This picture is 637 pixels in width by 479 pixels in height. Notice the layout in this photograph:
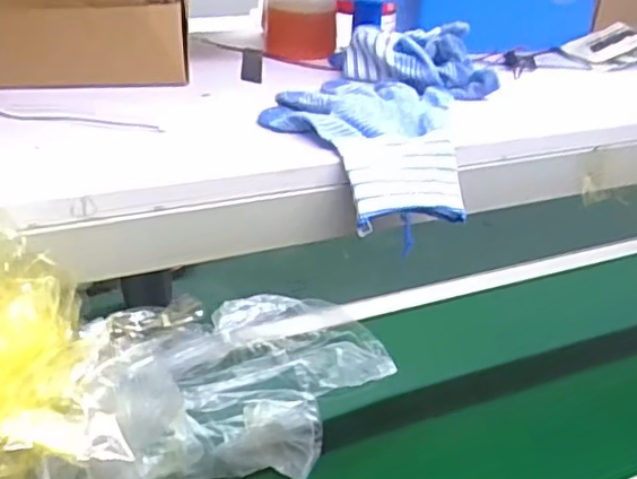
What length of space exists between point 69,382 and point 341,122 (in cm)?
23.6

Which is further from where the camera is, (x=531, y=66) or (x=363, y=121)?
(x=531, y=66)

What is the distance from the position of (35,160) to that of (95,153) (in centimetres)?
3.5

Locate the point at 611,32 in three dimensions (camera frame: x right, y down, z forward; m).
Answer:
(0.301, -0.213, 0.670)

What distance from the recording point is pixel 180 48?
0.504 metres

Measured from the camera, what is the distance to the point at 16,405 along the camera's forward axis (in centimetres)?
26.6

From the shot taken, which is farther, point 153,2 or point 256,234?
point 153,2

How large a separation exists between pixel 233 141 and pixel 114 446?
21.5 cm

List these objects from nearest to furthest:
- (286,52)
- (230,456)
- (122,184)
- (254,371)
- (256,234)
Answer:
1. (122,184)
2. (256,234)
3. (286,52)
4. (230,456)
5. (254,371)

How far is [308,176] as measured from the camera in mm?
400

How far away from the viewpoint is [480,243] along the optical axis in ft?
5.157

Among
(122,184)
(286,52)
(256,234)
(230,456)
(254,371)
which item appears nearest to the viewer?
(122,184)

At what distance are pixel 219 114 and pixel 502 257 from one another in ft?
4.271

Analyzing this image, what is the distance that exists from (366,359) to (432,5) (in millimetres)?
561

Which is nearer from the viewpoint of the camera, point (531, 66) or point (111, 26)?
point (111, 26)

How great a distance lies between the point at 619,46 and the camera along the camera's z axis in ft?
2.125

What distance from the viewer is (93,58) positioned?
492 mm

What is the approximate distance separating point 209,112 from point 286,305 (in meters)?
0.540

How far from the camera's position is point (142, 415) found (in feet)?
2.749

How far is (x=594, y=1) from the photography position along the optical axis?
0.671m

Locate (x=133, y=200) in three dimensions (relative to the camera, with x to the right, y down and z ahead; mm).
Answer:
(-104, -22, 367)

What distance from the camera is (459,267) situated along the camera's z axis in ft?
4.998

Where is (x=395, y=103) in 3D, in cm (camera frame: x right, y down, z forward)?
(5.6, -9.9, 47.3)
